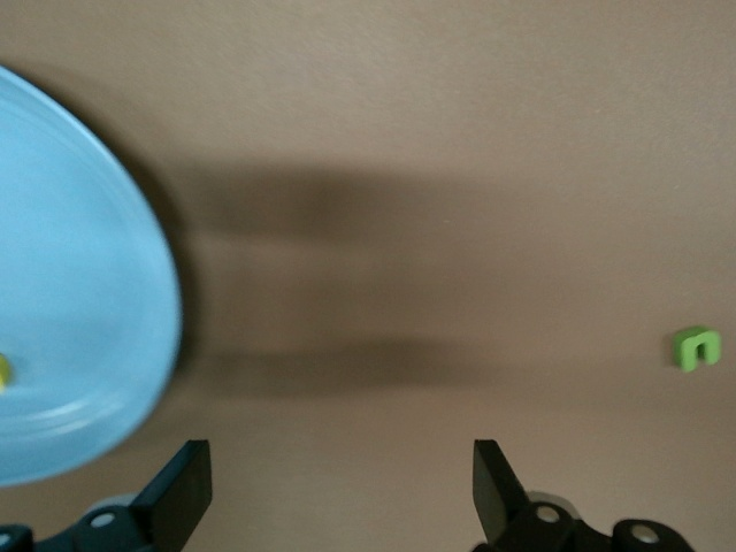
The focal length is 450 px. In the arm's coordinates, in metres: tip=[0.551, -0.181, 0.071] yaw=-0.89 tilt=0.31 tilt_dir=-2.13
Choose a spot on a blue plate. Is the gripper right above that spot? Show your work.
Blue plate: at (90, 309)
Where the gripper would land: (336, 346)
Error right in the image ≈ -0.113 m
Error up in the image ≈ 0.032 m
Image right, in the arm's axes = (cos(yaw), sin(yaw)) = (cos(-0.89), sin(-0.89)) = (0.629, -0.777)
Image up, in the arm's axes = (-sin(yaw), cos(yaw)) = (0.777, 0.629)
Move = error right * image right + error up * image up = -0.113 * (0.629, -0.777) + 0.032 * (0.777, 0.629) = (-0.046, 0.108) m
Target = tip + move = (0.551, -0.181) + (-0.046, 0.108) = (0.505, -0.073) m
Distance to move = sqrt((-0.046)^2 + 0.108^2) = 0.117 m
Lined up (within 0.02 m)? 0.117 >= 0.02, so no
